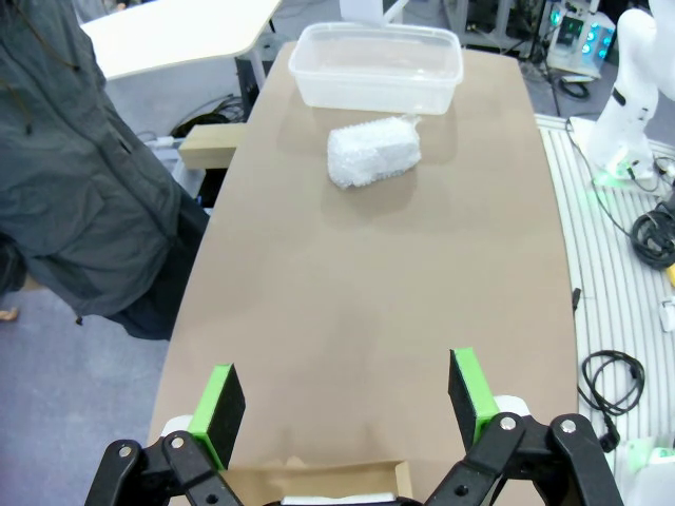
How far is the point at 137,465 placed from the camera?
8.5 centimetres

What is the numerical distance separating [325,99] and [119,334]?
1.439 m

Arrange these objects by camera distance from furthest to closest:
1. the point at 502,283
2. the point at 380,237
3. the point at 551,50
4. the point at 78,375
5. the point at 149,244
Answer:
the point at 551,50 > the point at 78,375 > the point at 149,244 > the point at 380,237 > the point at 502,283

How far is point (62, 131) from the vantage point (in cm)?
44.4

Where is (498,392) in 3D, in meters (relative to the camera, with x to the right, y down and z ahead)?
(0.213, 0.181, 0.467)

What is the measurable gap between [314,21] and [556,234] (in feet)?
9.353

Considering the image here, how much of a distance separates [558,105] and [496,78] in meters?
1.757

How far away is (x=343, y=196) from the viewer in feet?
2.069

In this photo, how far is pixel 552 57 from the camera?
7.113ft

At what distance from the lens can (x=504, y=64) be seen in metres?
0.801

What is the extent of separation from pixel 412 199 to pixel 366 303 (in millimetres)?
196

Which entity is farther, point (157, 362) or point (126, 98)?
point (126, 98)

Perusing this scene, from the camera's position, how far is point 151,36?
1.002 m

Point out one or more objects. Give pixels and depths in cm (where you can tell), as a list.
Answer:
- clear tub (379, 65)
- wrapped clock (371, 155): 57.8 cm

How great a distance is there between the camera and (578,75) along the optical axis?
223.1 centimetres

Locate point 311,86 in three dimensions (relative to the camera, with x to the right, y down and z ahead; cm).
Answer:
(-5.5, -32.4, 67.4)

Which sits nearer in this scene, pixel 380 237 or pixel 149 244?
pixel 380 237

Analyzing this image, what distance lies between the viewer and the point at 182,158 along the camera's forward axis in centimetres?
169.6
